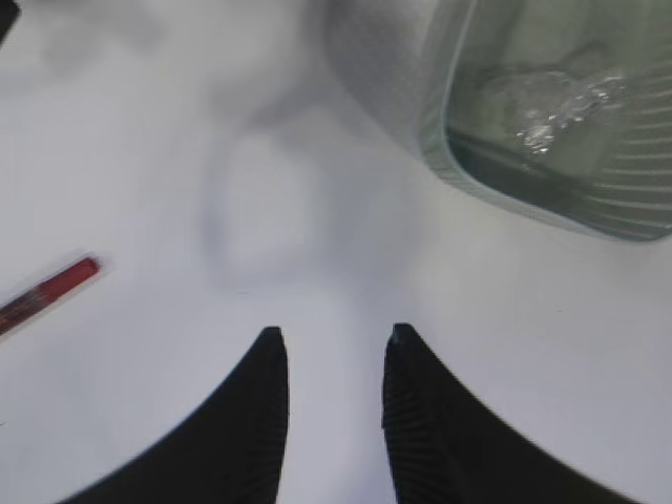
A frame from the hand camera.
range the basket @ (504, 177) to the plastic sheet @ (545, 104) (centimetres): 5.6
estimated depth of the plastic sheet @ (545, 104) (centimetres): 31.2
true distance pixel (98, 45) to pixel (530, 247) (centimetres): 31.0
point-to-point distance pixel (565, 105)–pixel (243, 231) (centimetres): 21.2
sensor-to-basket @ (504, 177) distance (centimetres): 34.9
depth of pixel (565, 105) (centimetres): 30.9
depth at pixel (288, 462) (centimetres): 34.2
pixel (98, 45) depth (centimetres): 32.2
